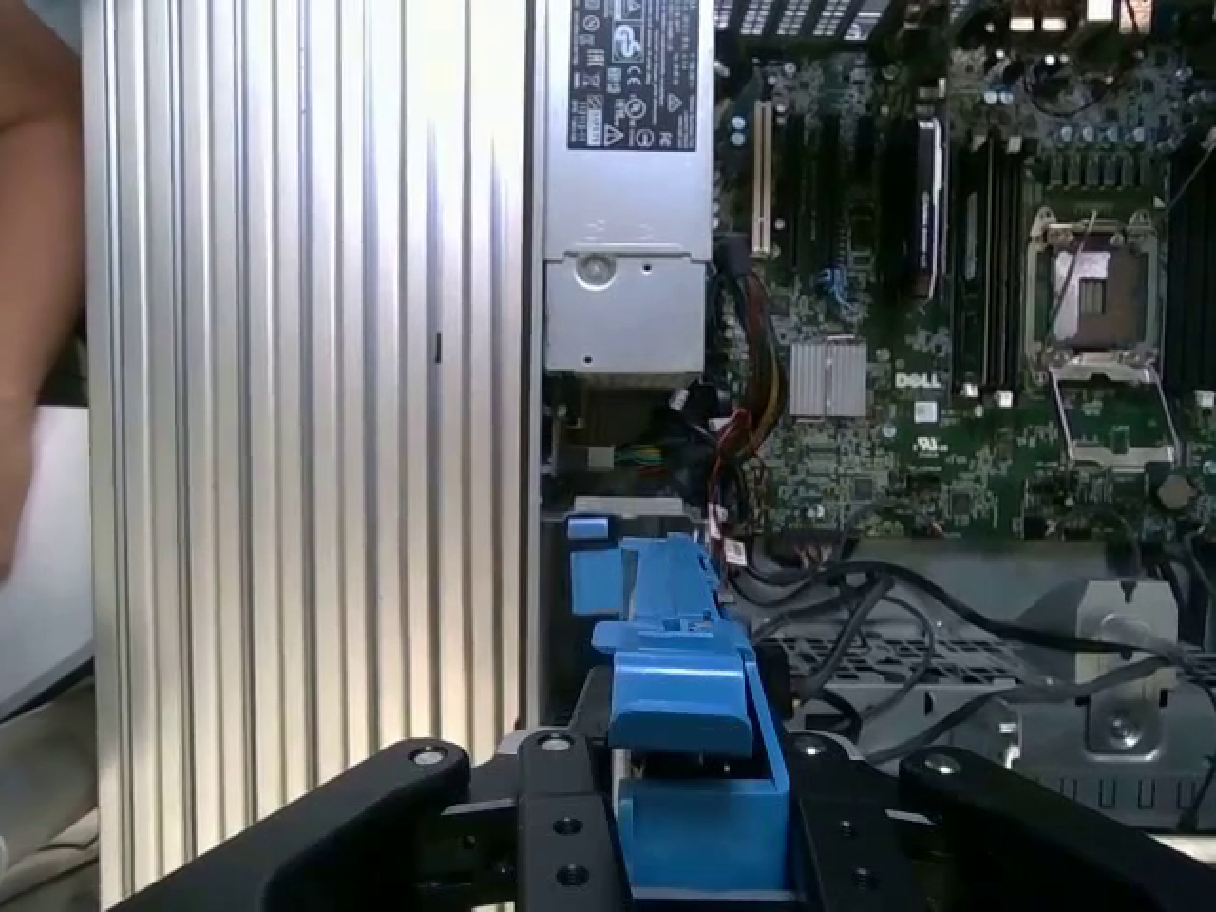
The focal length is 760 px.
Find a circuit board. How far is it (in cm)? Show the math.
Position in the image: (947, 441)
Edge pixels: (960, 52), (970, 536)
Span in pixels = sqrt((970 - 960)**2 + (536 - 52)**2) = 484 px
Actual span ~ 28.3 cm
Depth = focal length * actual span / span in pixels = 760 * 28.3 / 484 = 44.4 cm
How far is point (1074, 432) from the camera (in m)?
0.444
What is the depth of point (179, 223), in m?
0.453
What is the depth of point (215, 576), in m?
0.453
